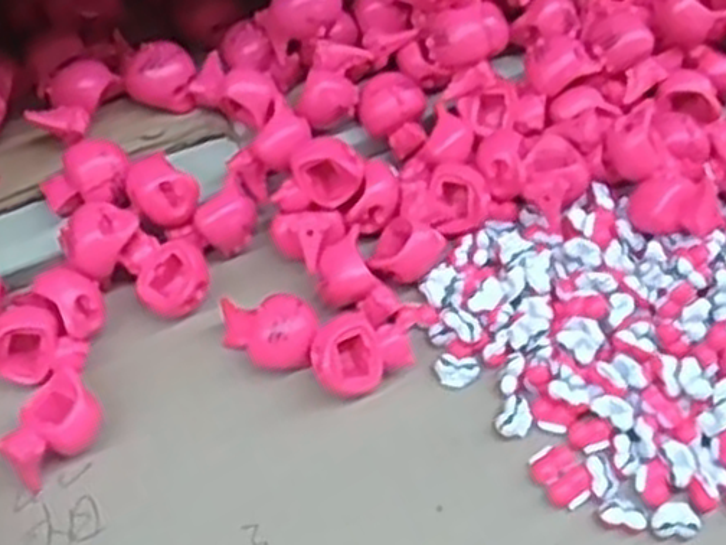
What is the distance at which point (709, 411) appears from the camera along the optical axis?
1.094 feet

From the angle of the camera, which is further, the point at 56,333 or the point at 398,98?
the point at 398,98

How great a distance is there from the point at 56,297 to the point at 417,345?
12.2cm

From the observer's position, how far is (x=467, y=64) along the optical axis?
38.3 cm

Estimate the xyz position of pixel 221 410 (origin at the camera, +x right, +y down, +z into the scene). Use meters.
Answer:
(-0.047, 0.046, 0.342)

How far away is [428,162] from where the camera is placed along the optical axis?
0.38 m

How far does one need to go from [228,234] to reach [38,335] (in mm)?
74

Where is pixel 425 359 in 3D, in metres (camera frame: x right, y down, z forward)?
(0.021, 0.030, 0.355)

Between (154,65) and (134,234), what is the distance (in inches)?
2.65

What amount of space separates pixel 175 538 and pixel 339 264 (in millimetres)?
104

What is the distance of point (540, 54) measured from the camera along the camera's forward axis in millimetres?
394

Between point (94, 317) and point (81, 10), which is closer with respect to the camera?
point (94, 317)

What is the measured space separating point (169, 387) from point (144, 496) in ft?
0.12

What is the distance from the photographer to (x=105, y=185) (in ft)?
1.17

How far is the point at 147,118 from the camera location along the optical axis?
38.3 cm

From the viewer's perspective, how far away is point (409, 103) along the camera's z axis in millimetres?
384

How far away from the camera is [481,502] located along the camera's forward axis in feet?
1.08

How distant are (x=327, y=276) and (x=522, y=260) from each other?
0.223 feet

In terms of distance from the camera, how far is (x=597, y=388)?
338 mm

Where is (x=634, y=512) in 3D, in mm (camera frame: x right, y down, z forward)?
(84, 74, 322)

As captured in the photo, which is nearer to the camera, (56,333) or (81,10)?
(56,333)
